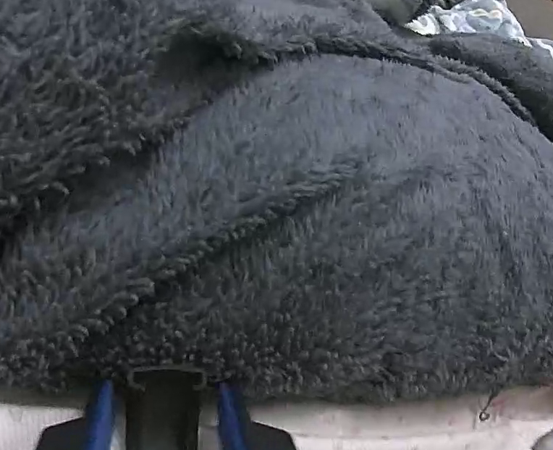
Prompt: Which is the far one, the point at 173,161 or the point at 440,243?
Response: The point at 440,243

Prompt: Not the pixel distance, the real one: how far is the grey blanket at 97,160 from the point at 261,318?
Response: 5.6 cm

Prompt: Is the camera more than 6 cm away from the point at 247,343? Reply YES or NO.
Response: YES

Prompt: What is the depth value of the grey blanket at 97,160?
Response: 9.2 cm

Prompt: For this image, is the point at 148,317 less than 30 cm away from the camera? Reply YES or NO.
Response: YES

